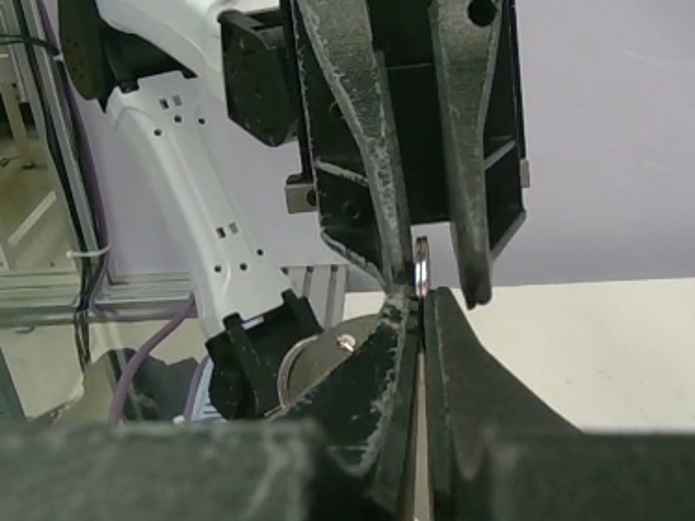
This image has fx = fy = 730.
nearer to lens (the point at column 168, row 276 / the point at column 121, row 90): The point at column 121, row 90
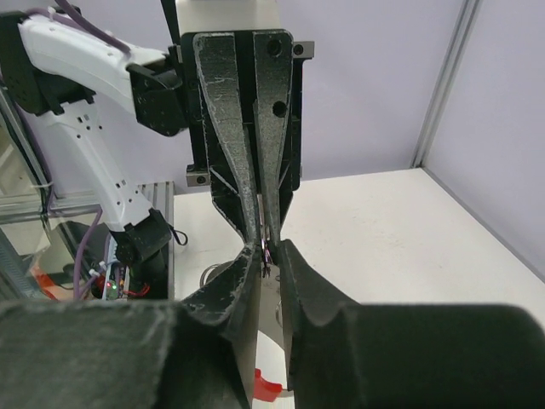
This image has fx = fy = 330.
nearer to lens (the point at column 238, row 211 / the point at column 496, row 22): The point at column 238, row 211
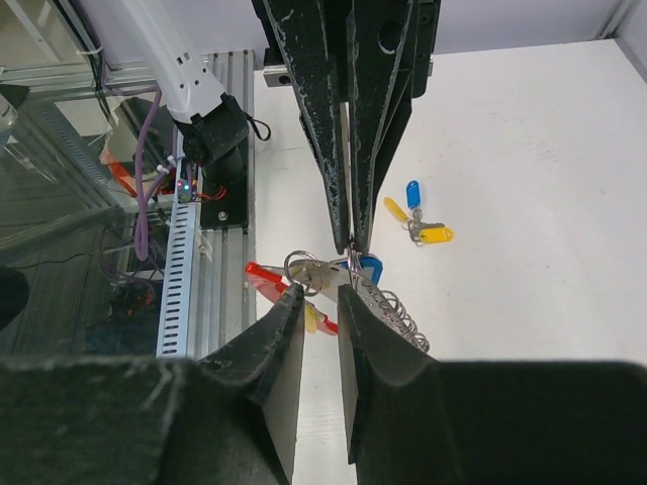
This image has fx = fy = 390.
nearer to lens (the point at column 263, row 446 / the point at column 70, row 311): The point at column 263, row 446
